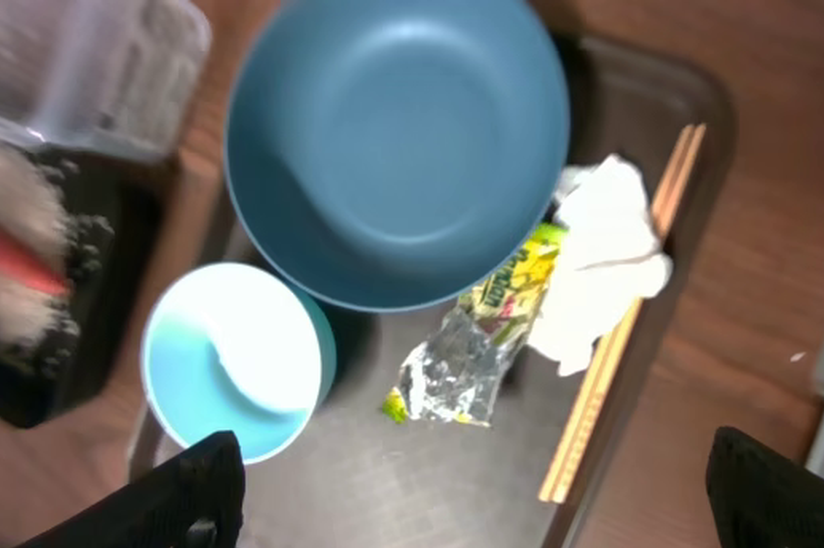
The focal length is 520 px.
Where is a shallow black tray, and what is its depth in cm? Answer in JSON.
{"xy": [386, 496], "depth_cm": 34.0}
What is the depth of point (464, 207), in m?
0.33
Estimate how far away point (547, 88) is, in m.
0.29
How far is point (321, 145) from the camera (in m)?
0.34
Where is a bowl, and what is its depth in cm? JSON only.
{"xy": [397, 125], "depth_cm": 33.4}
